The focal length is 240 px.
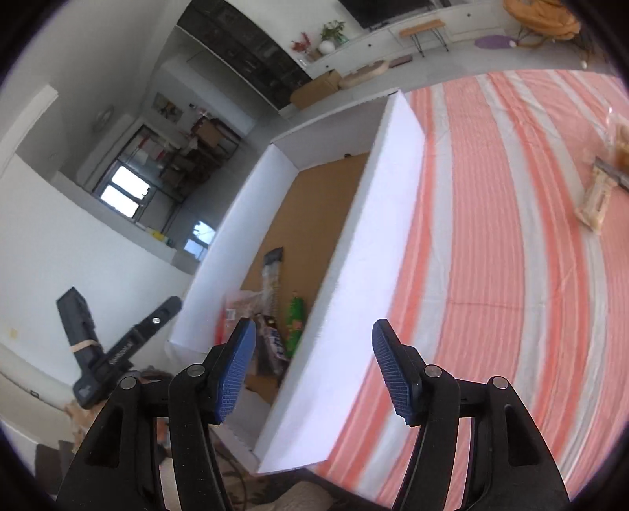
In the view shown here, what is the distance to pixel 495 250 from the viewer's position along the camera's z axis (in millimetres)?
194

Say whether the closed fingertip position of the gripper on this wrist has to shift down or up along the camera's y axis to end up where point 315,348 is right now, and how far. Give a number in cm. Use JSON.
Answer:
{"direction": "down", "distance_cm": 3.0}

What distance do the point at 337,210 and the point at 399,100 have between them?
199mm

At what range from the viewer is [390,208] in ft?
0.802

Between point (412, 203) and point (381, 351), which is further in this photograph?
point (412, 203)

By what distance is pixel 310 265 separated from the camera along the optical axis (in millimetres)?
356

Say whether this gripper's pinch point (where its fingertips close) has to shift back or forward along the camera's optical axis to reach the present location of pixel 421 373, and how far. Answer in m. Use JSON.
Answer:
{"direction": "back", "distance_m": 0.056}

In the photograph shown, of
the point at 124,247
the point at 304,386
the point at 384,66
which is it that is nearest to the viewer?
the point at 304,386

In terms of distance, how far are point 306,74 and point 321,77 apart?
1.265 ft

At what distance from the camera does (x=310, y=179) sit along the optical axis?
482 millimetres

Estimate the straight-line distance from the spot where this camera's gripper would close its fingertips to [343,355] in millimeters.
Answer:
91

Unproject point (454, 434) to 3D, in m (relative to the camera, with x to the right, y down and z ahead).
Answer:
(0.039, 0.048, 0.045)

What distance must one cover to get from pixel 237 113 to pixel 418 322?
4.501 meters

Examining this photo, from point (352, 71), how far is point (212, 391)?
10.037 ft

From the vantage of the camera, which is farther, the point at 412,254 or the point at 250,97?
the point at 250,97

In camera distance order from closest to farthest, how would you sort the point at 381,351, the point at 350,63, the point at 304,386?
the point at 381,351
the point at 304,386
the point at 350,63

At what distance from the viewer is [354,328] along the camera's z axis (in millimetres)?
209

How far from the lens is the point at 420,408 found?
0.062 metres

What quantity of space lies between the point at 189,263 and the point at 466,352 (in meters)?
2.729

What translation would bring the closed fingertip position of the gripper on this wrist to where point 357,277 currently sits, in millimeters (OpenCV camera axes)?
(39, -21, 77)

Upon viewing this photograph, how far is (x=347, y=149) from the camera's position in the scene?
41.8 centimetres

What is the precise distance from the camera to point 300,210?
447mm

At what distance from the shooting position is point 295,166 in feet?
1.724

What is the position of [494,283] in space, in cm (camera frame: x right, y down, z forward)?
(17.5, 2.2, 18.2)

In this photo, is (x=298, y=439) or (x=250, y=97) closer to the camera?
(x=298, y=439)

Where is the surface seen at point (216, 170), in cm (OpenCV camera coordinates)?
(-166.1, -157.3, 383.4)

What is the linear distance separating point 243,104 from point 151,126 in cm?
227.5
